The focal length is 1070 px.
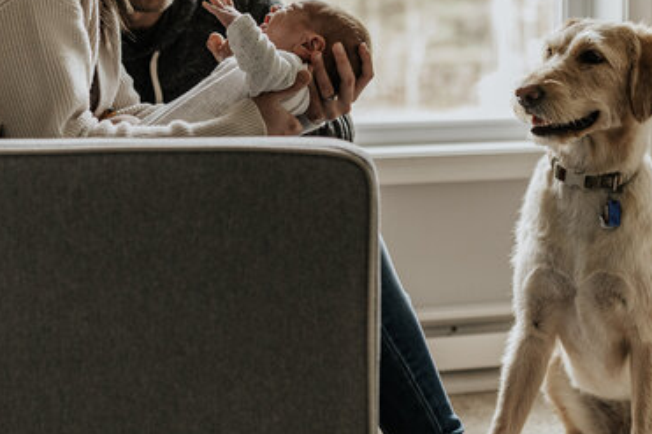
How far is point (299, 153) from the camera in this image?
100cm

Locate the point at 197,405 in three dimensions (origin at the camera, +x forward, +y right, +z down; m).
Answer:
(1.01, -0.12, 0.18)

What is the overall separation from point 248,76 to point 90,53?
0.78 feet

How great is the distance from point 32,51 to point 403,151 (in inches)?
53.2

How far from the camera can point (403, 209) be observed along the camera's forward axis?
244cm

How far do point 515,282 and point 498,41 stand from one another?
0.92 m

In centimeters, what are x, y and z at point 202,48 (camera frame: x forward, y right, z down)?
(193, -23, -31)

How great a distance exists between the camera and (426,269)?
248 cm

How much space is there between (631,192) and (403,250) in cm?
77

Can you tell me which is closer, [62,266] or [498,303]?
[62,266]

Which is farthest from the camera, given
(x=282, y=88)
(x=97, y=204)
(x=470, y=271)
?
(x=470, y=271)

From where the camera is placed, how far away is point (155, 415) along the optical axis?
3.31ft

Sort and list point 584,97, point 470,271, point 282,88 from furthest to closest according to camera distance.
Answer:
point 470,271
point 584,97
point 282,88

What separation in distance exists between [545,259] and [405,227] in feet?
2.28

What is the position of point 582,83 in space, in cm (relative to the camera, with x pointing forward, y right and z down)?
(170, 40, -21)

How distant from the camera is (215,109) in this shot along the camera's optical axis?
1.40m

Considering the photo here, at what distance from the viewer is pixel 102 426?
100cm

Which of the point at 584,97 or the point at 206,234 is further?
the point at 584,97

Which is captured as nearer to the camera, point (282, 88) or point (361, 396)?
point (361, 396)

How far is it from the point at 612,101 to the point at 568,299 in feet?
1.08

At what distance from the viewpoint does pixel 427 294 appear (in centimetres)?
249

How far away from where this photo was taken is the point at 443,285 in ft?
8.20

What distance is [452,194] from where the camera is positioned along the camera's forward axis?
247 cm
